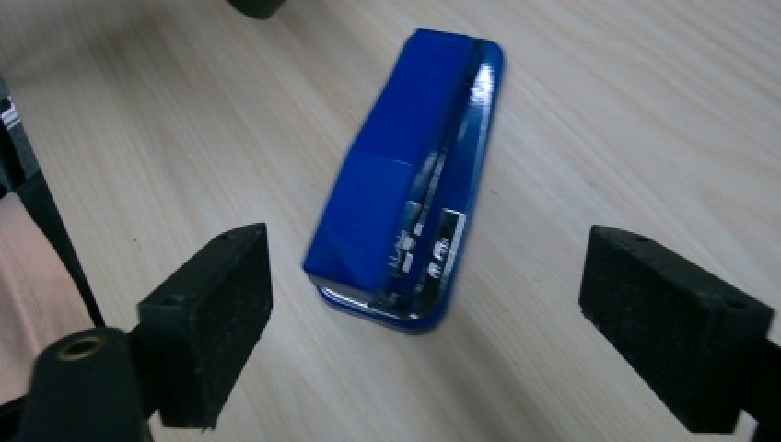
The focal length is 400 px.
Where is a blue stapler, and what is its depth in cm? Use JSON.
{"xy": [380, 262], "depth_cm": 14.7}
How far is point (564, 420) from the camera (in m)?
0.14
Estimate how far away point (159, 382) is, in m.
0.07
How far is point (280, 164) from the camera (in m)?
0.19
